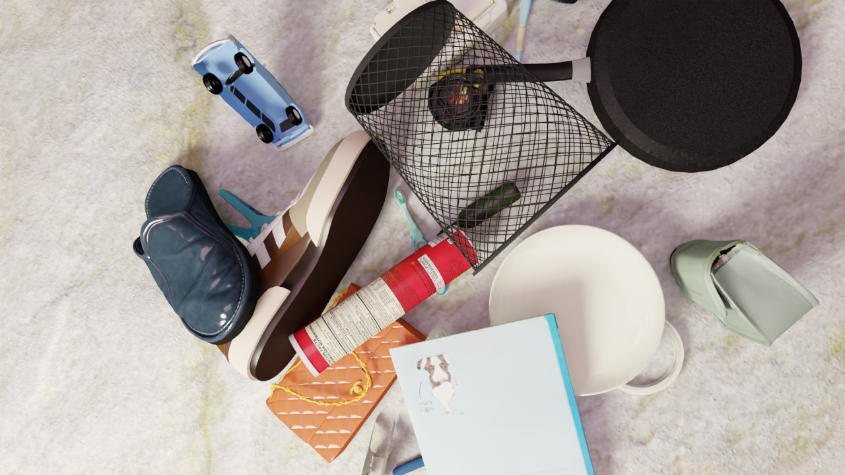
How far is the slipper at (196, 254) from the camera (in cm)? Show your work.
Edges: (151, 185), (244, 327)
Actual span across the line of sight ≈ 18.3 cm
Span in pixels = √((244 - 151)² + (327 - 185)²) = 170 px
Focal length ≈ 610 px
Distance from the camera = focal length × actual span / span in pixels = 610 × 18.3 / 170 = 65.7 cm
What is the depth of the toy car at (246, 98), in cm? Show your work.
Edges: (204, 47), (299, 141)
Actual span across the line of sight ≈ 14.9 cm
Span in pixels = √((299 - 204)² + (141 - 47)²) = 134 px
Distance from the camera = focal length × actual span / span in pixels = 610 × 14.9 / 134 = 67.8 cm
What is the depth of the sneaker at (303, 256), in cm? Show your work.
Edges: (369, 137), (230, 365)
Actual span across the line of sight ≈ 29.5 cm
Span in pixels = √((369 - 230)² + (365 - 137)²) = 267 px
Distance from the camera = focal length × actual span / span in pixels = 610 × 29.5 / 267 = 67.4 cm
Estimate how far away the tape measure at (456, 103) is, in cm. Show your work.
Edges: (429, 90), (493, 90)
Actual span across the line of sight ≈ 7.4 cm
Span in pixels = 493 - 429 = 64 px
Distance from the camera = focal length × actual span / span in pixels = 610 × 7.4 / 64 = 70.5 cm
